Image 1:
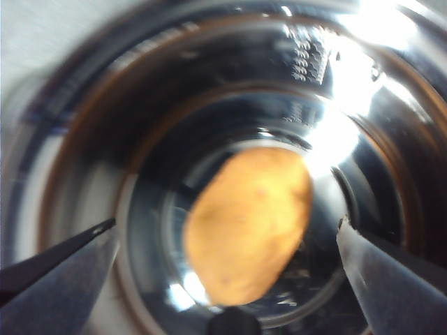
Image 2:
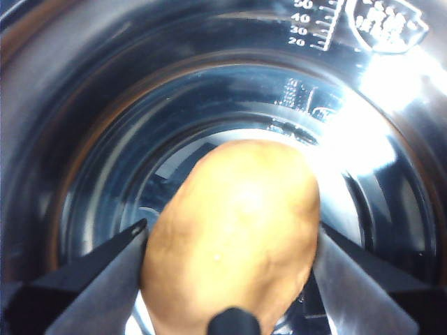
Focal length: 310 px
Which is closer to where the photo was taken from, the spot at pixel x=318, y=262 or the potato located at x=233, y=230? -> The potato located at x=233, y=230 is nearer.
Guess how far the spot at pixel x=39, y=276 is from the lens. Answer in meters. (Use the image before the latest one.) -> 0.083 metres, roughly.
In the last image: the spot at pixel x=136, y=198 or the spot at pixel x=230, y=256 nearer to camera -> The spot at pixel x=230, y=256 is nearer.
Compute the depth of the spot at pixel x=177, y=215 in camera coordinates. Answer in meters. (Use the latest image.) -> Its depth is about 0.106 metres.
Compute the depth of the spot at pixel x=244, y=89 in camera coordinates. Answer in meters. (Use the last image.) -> It's roughly 0.168 metres from the lens.
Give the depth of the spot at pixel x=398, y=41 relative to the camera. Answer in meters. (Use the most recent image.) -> Approximately 0.107 metres.
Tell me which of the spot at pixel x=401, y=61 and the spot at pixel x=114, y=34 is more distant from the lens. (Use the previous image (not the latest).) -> The spot at pixel x=114, y=34 is deeper.
